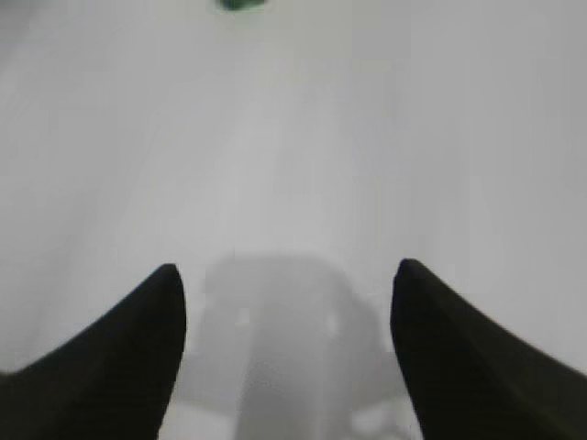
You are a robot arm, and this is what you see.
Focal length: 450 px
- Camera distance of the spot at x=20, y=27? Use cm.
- 36.9 cm
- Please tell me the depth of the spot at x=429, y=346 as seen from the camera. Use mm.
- 99 mm
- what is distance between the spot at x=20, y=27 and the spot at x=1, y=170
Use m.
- 0.137 m
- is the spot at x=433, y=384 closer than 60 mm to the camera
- nope
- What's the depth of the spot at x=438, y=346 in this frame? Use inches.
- 3.7 in
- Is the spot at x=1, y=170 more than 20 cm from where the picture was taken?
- yep
